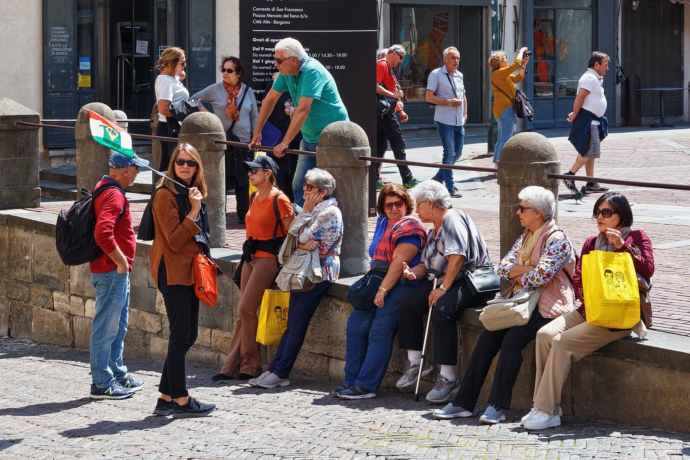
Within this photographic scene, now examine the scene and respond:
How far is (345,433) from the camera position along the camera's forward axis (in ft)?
35.0

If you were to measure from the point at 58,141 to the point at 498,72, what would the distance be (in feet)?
25.0

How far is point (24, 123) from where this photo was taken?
20471mm

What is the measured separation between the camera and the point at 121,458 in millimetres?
10401

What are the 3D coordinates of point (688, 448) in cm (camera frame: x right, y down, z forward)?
(182, 115, 927)

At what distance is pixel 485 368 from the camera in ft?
36.5

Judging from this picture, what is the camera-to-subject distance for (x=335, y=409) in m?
12.0

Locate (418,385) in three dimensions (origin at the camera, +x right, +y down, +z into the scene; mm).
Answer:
(509, 1077, 12115)

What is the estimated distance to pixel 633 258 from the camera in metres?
10.2

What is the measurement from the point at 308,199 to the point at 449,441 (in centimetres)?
375

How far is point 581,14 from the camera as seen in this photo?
42.2 meters

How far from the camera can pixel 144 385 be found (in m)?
14.6

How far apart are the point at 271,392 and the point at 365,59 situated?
498 centimetres

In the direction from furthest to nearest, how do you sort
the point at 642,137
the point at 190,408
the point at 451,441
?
the point at 642,137
the point at 190,408
the point at 451,441

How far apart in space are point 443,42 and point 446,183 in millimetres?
17853

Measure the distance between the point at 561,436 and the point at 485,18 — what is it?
3046cm

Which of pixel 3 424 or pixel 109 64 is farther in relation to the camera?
pixel 109 64

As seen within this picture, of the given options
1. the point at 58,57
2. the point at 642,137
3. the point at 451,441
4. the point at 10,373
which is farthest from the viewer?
the point at 642,137

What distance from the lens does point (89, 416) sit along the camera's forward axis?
12605 mm

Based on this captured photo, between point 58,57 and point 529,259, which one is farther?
point 58,57

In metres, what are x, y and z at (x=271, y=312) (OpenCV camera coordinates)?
(-0.59, 0.66, 14.02)

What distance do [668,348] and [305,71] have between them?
5749 mm

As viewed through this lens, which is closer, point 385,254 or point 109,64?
point 385,254
